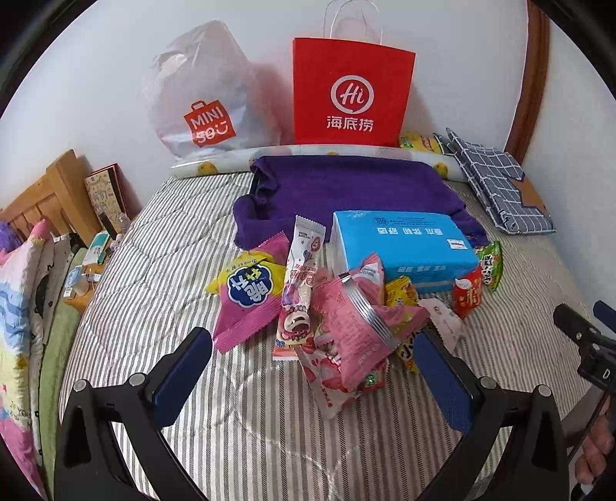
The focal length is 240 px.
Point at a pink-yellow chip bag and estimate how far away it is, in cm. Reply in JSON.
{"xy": [249, 286], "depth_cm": 18.4}
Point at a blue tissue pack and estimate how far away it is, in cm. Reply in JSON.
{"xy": [420, 246], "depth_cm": 21.8}
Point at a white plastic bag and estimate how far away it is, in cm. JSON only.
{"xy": [206, 105], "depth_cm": 33.5}
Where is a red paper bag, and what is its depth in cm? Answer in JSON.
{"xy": [351, 87], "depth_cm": 36.0}
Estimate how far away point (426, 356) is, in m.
0.090
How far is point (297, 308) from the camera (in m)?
0.188
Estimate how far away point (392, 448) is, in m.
0.142
